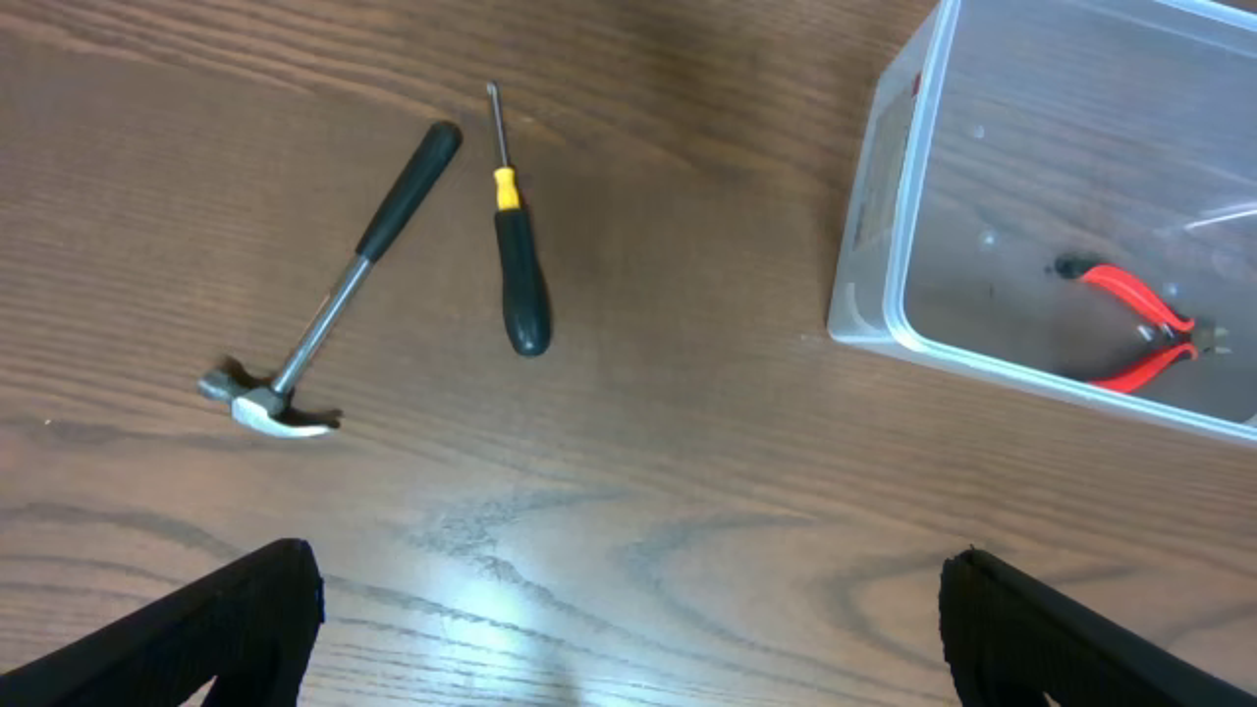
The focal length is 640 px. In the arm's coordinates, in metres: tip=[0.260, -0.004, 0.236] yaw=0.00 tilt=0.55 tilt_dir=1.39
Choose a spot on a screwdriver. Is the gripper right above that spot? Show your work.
Screwdriver: at (525, 301)
Spot straight below the gripper: (579, 456)
Error right in the picture: about -0.030 m
Error up in the picture: about 0.079 m
Picture right, in the arm's axes = (cos(yaw), sin(yaw)) = (cos(0.00), sin(0.00)) = (1.000, 0.000)
Picture up, in the arm's axes = (-sin(yaw), cos(yaw)) = (0.000, 1.000)
Move = error right * picture right + error up * picture up = -0.030 * (1.000, 0.000) + 0.079 * (0.000, 1.000) = (-0.030, 0.079) m
Goal = tip + move = (0.260, -0.004) + (-0.030, 0.079) = (0.230, 0.075) m
Length of the move = sqrt((-0.030)^2 + 0.079^2) = 0.085 m
Lined up (within 0.02 m)? 0.085 >= 0.02, so no
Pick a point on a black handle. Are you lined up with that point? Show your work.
Black handle: at (438, 148)
Spot straight below the gripper: (579, 456)
Error right in the picture: about -0.078 m
Error up in the picture: about 0.161 m
Picture right, in the arm's axes = (cos(yaw), sin(yaw)) = (cos(0.00), sin(0.00)) = (1.000, 0.000)
Picture up, in the arm's axes = (-sin(yaw), cos(yaw)) = (0.000, 1.000)
Move = error right * picture right + error up * picture up = -0.078 * (1.000, 0.000) + 0.161 * (0.000, 1.000) = (-0.078, 0.161) m
Goal = tip + move = (0.260, -0.004) + (-0.078, 0.161) = (0.182, 0.157) m
Length of the move = sqrt((-0.078)^2 + 0.161^2) = 0.179 m
Lined up (within 0.02 m)? 0.179 >= 0.02, so no
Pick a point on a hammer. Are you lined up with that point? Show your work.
Hammer: at (260, 395)
Spot straight below the gripper: (579, 456)
Error right in the picture: about -0.160 m
Error up in the picture: about 0.029 m
Picture right, in the arm's axes = (cos(yaw), sin(yaw)) = (cos(0.00), sin(0.00)) = (1.000, 0.000)
Picture up, in the arm's axes = (-sin(yaw), cos(yaw)) = (0.000, 1.000)
Move = error right * picture right + error up * picture up = -0.160 * (1.000, 0.000) + 0.029 * (0.000, 1.000) = (-0.160, 0.029) m
Goal = tip + move = (0.260, -0.004) + (-0.160, 0.029) = (0.100, 0.025) m
Length of the move = sqrt((-0.160)^2 + 0.029^2) = 0.163 m
Lined up (within 0.02 m)? 0.163 >= 0.02, so no
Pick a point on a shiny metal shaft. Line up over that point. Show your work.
Shiny metal shaft: at (356, 273)
Spot straight below the gripper: (579, 456)
Error right in the picture: about -0.118 m
Error up in the picture: about 0.093 m
Picture right, in the arm's axes = (cos(yaw), sin(yaw)) = (cos(0.00), sin(0.00)) = (1.000, 0.000)
Picture up, in the arm's axes = (-sin(yaw), cos(yaw)) = (0.000, 1.000)
Move = error right * picture right + error up * picture up = -0.118 * (1.000, 0.000) + 0.093 * (0.000, 1.000) = (-0.118, 0.093) m
Goal = tip + move = (0.260, -0.004) + (-0.118, 0.093) = (0.142, 0.089) m
Length of the move = sqrt((-0.118)^2 + 0.093^2) = 0.150 m
Lined up already (within 0.02 m)? 0.150 >= 0.02, so no
